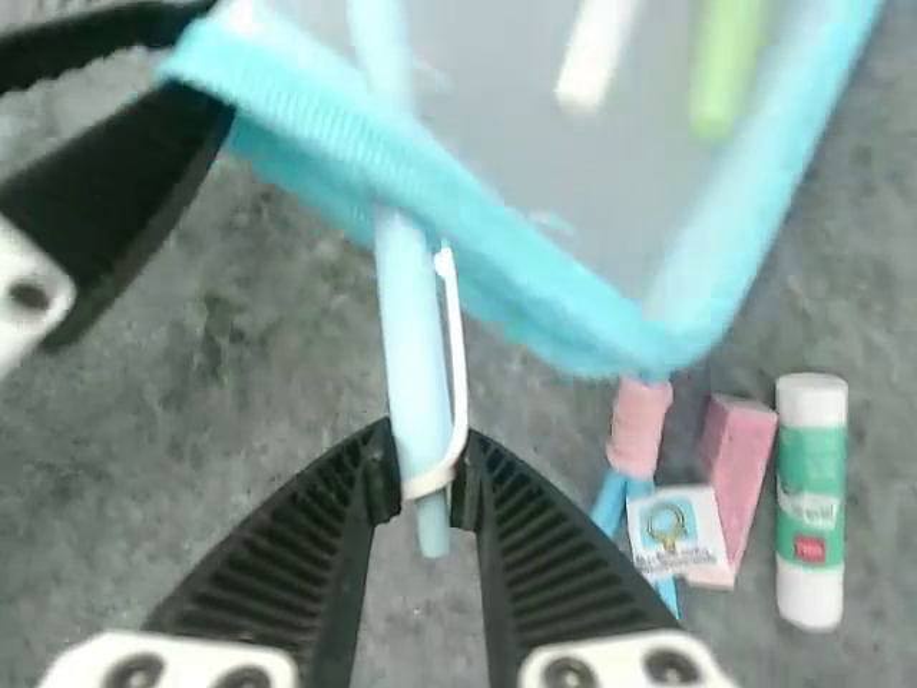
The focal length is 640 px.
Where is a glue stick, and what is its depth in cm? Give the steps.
Position in the image: (811, 495)
Endpoints: (811, 373), (811, 629)
Span in pixels = 629 - 373 = 256 px
Physical span: about 8.4 cm
Distance from the camera = focal length * physical span / span in pixels = 640 * 8.4 / 256 = 21.0 cm
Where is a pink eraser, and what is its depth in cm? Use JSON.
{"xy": [738, 482], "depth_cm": 20.1}
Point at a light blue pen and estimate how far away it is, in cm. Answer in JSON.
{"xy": [407, 331], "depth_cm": 12.4}
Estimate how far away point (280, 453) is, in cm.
20.7
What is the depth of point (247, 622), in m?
0.080
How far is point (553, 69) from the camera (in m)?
0.189
